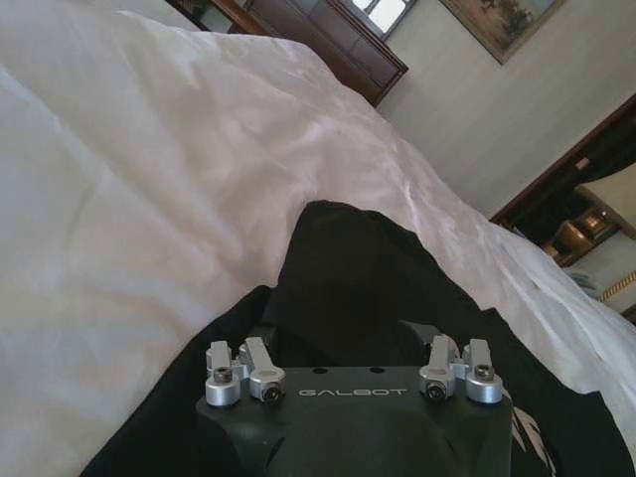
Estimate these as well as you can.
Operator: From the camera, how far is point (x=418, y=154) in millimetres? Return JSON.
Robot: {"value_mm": 1434}
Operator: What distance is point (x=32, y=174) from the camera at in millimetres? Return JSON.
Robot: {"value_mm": 162}
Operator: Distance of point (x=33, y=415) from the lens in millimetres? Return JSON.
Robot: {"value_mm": 115}
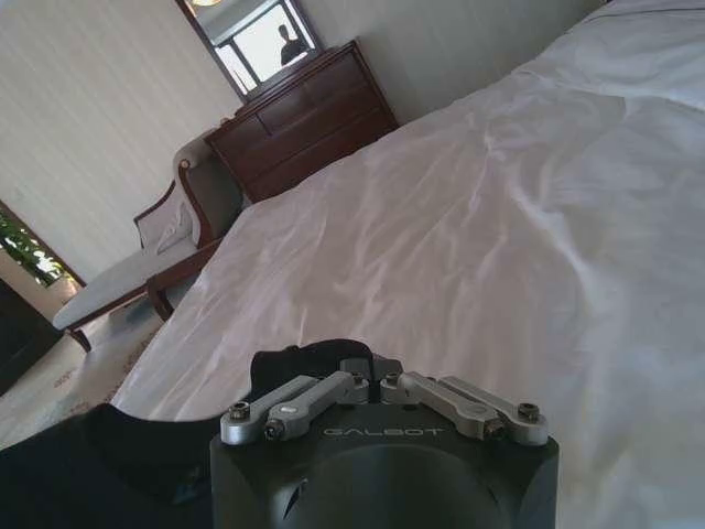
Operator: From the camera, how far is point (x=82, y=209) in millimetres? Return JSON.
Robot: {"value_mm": 3531}
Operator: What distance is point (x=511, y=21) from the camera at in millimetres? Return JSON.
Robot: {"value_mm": 2697}
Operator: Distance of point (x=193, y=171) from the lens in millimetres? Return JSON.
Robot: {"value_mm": 2682}
